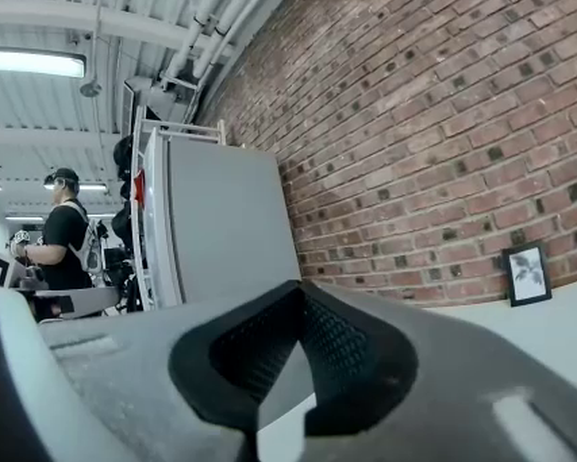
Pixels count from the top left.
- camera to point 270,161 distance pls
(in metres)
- Point 270,161 sits about 0.895 metres away.
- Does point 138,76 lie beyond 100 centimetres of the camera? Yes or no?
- Yes
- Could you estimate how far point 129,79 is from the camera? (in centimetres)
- The depth is 140.1 centimetres.
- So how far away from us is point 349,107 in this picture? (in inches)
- It's roughly 25.6 inches from the lens.
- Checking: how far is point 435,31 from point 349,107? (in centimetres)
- 40.7 centimetres or so.
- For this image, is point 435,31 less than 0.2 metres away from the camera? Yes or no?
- No
